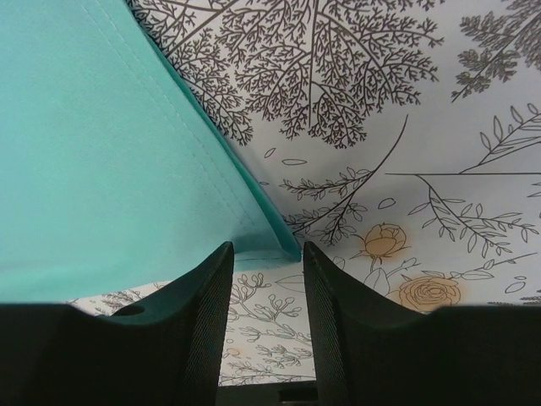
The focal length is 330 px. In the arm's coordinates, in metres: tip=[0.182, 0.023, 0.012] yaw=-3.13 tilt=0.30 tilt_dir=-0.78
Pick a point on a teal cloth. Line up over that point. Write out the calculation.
Teal cloth: at (124, 188)
Where the gripper would land: (269, 243)
Error right in the picture ≈ -0.066 m
Error up in the picture ≈ 0.022 m
Picture right, in the arm's axes = (cos(yaw), sin(yaw)) = (cos(-3.13), sin(-3.13)) = (-1.000, -0.012)
Picture up, in the arm's axes = (-sin(yaw), cos(yaw)) = (0.012, -1.000)
Move = error right · picture right + error up · picture up = -0.066 · (-1.000, -0.012) + 0.022 · (0.012, -1.000) = (0.066, -0.021) m
Target = tip + move = (0.182, 0.023) + (0.066, -0.021) = (0.248, 0.002) m
Distance to move = √(0.066² + (-0.021)²) = 0.069 m
Already lined up (within 0.02 m)? 0.069 ≥ 0.02, so no
